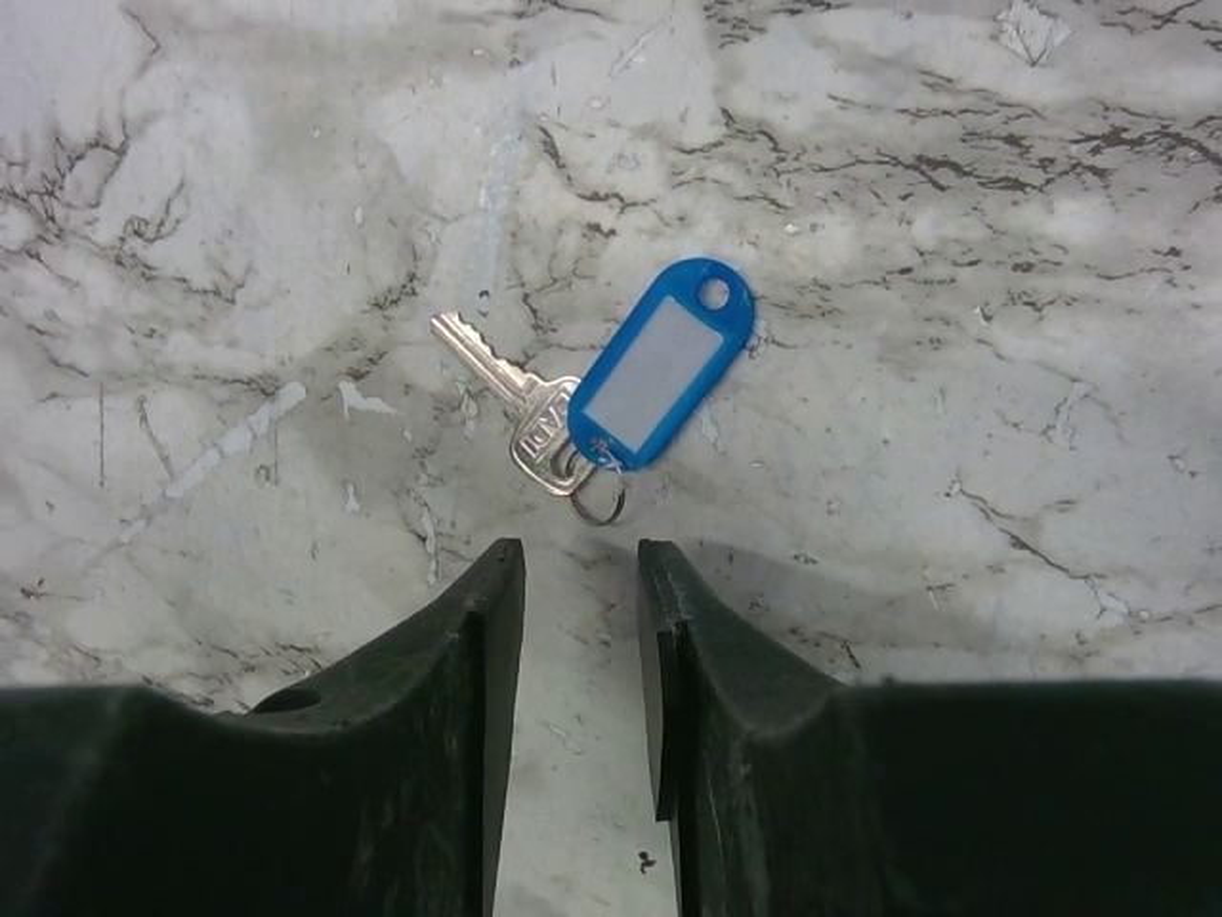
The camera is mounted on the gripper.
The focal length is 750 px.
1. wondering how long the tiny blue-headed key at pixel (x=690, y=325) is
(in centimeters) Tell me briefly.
Looks like 4.9 cm.
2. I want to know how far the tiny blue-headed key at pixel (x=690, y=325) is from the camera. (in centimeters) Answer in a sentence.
It's 15.1 cm away.
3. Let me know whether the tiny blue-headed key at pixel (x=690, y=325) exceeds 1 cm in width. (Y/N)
Y
